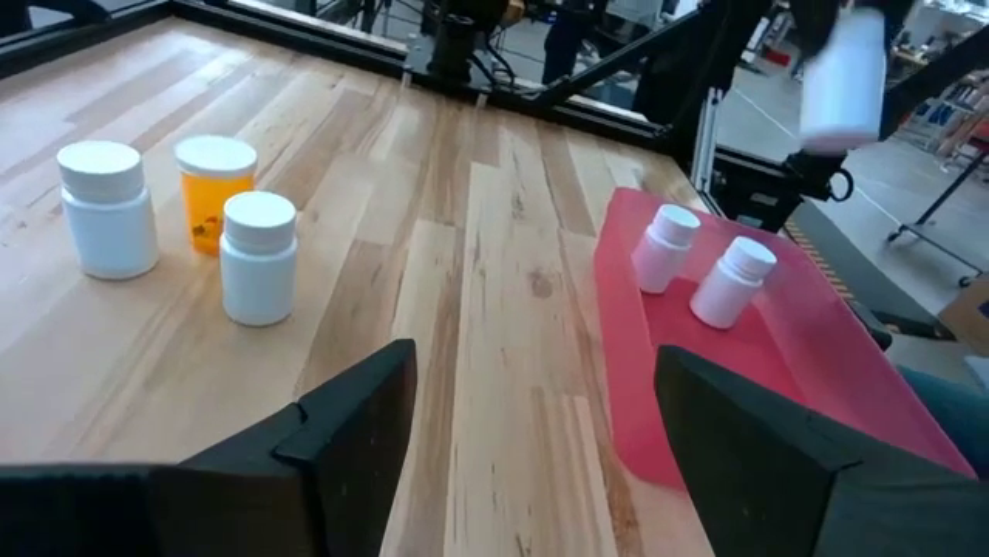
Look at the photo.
<question>To put the bottle located at <108, 209> at the image centre by turning the camera, should the camera turn left or right?</question>
<answer>Left.</answer>
<question>From the camera's view, does the wide white cap located at <258, 211> add to the count of things on the gripper's left side?</question>
<answer>Yes.</answer>
<question>If the camera image were flipped horizontally, on which side of the bottle located at <108, 209> would the wide white cap located at <258, 211> appear, left or right?</question>
<answer>Left.</answer>
